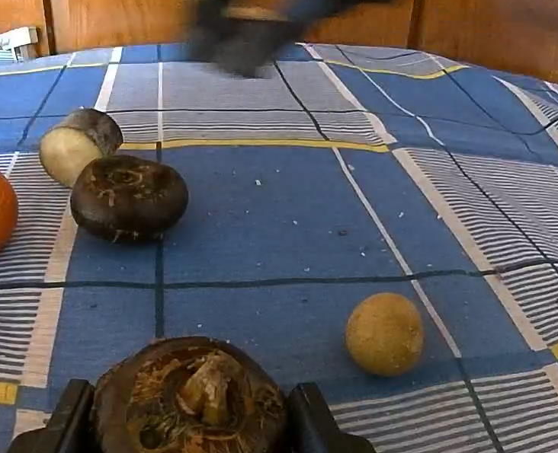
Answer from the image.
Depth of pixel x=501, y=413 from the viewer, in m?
0.128 meters.
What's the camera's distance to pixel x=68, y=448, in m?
0.078 meters.
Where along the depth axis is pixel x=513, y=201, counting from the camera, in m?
0.247 meters.
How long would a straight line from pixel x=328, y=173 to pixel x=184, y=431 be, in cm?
17.1 centimeters.
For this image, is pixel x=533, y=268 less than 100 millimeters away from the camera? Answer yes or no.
No.
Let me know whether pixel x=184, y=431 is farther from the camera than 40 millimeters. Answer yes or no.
Yes.
